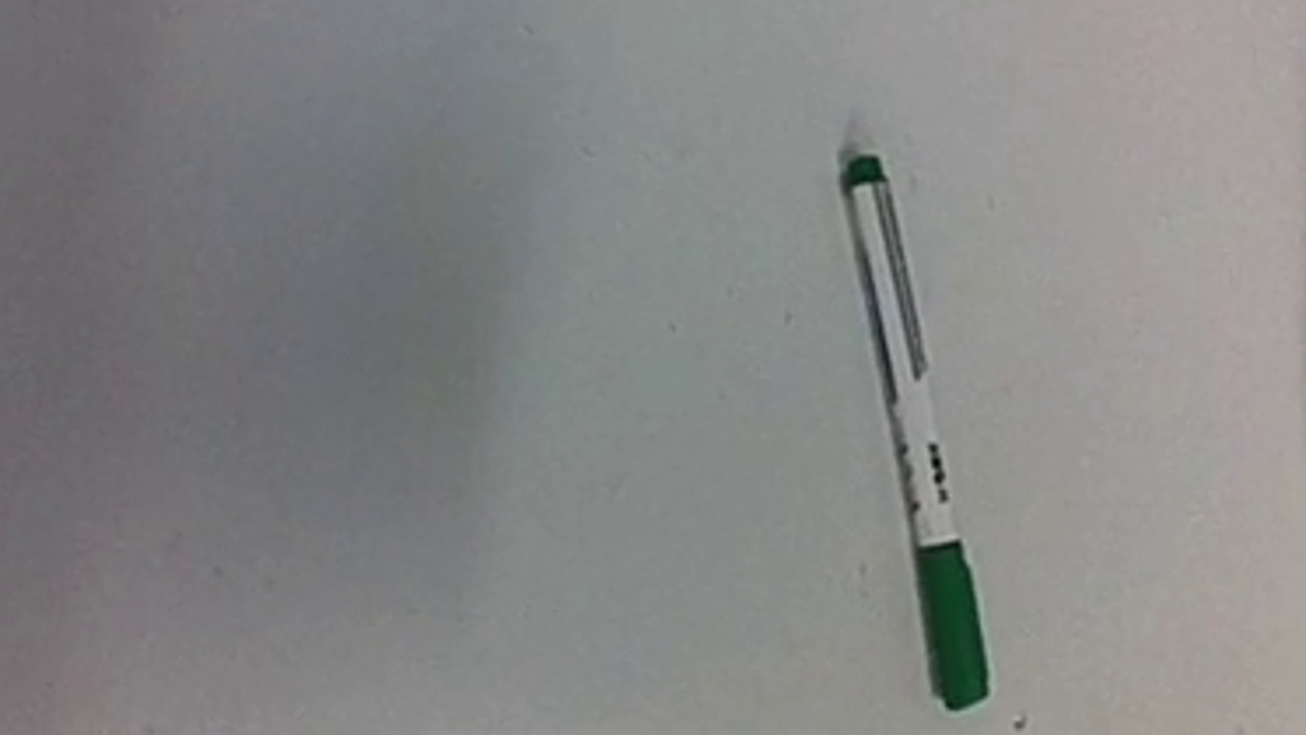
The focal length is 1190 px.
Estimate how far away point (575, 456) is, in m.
0.269
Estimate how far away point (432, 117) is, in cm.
28.2
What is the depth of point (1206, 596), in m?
0.309
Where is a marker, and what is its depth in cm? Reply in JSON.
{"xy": [940, 561], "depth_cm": 28.2}
